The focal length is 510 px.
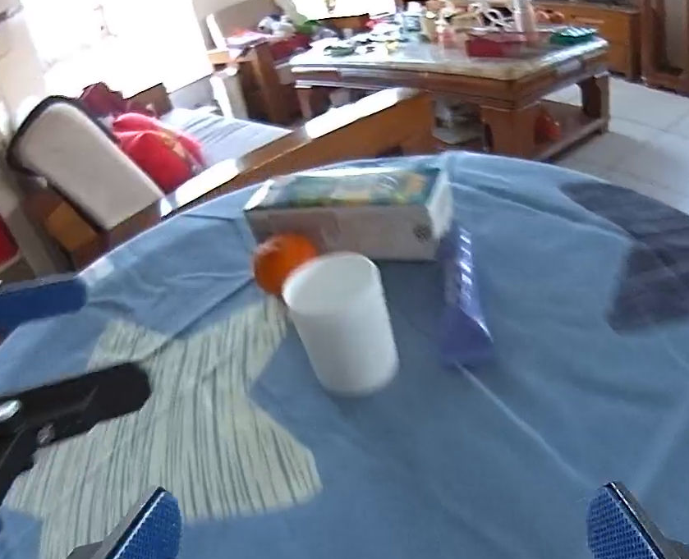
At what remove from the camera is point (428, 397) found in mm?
219

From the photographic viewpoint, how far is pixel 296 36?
2.954 m

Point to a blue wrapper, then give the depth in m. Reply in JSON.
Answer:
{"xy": [462, 300], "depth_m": 0.245}

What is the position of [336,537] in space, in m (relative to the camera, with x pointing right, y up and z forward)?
(-0.004, -0.097, 0.174)

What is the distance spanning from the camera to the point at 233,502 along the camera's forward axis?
0.649 feet

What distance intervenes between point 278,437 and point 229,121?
2049 millimetres

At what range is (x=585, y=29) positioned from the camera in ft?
6.249

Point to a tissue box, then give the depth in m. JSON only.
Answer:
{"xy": [355, 210], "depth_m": 0.298}

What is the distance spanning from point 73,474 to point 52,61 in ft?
11.432

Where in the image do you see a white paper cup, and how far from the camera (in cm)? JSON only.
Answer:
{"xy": [343, 323], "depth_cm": 20.6}

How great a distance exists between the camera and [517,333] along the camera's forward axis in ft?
0.773

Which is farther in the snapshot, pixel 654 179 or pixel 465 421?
pixel 654 179

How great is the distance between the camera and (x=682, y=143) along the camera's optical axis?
1.947 m

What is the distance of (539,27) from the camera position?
6.183 feet

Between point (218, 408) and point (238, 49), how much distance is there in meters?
3.179

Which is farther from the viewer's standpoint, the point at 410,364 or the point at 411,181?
the point at 411,181

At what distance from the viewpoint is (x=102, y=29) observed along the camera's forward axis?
9.414ft

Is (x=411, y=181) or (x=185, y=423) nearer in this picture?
(x=185, y=423)

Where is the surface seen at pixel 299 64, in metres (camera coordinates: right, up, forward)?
(-0.243, 1.119, 2.459)

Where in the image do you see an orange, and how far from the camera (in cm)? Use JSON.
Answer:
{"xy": [283, 257], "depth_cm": 29.5}

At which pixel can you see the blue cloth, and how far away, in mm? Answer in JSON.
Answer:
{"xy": [499, 506], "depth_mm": 167}

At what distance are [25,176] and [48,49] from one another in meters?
2.628
